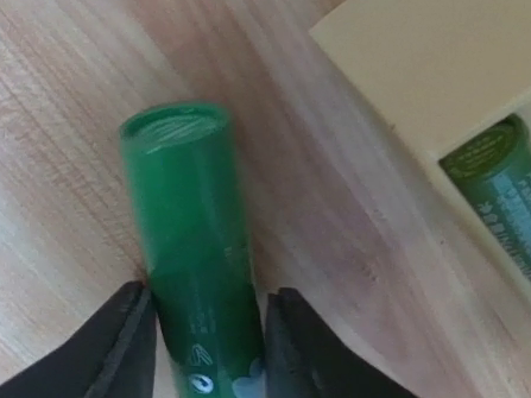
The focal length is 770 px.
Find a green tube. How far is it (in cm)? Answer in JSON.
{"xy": [177, 137], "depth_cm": 12.3}
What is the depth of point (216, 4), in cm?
12.9
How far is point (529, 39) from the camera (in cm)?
8.2
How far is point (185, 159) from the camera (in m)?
0.123
